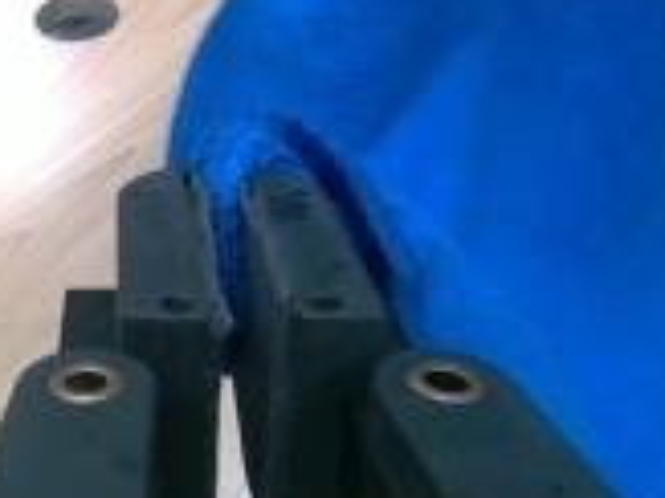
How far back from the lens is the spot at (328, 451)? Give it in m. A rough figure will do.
0.08

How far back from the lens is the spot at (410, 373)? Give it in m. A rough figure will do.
0.07

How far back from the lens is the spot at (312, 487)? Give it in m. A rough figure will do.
0.08

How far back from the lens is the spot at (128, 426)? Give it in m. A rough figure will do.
0.06

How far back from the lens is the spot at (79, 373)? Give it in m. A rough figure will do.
0.07

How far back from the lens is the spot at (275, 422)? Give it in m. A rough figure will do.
0.08

